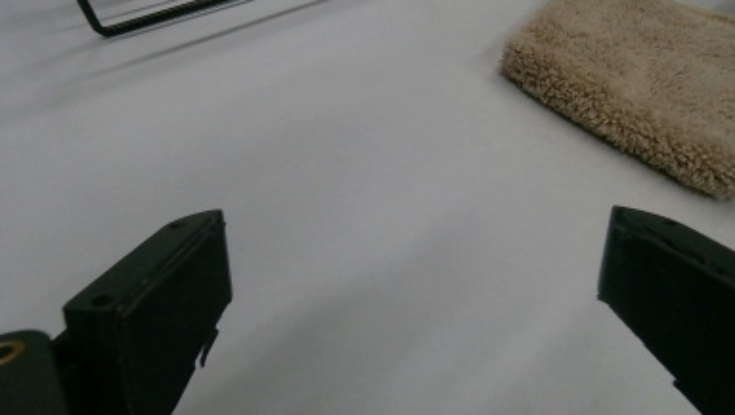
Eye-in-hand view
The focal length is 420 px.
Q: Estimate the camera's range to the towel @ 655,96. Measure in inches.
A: Approx. 7.6in
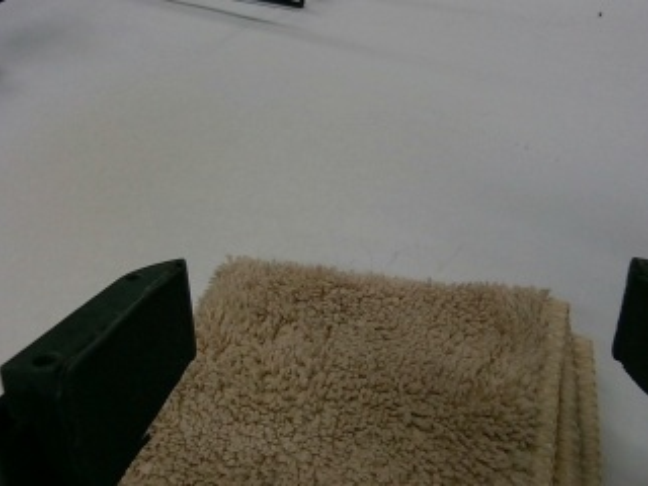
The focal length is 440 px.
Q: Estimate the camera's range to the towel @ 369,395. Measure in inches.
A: Approx. 4.9in
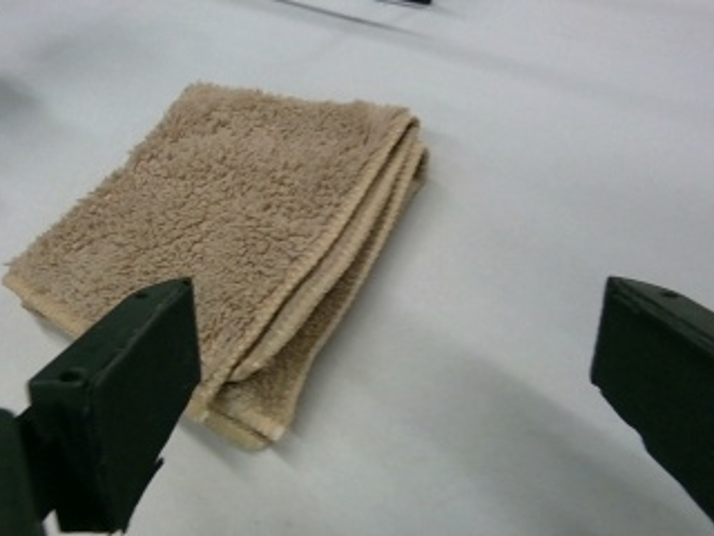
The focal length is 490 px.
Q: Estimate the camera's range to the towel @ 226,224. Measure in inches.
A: Approx. 6.9in
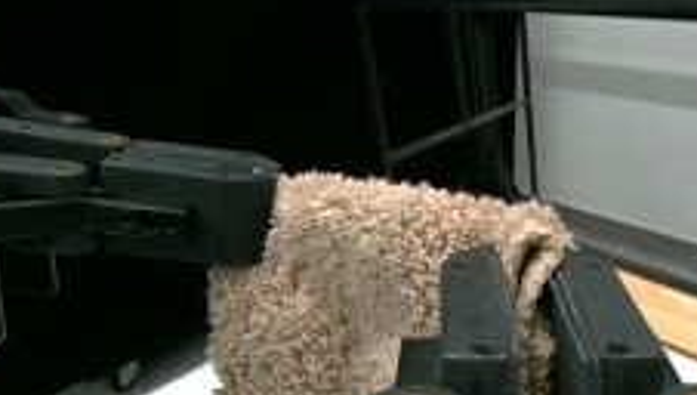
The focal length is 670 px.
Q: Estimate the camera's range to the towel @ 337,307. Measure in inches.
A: Approx. 6.4in
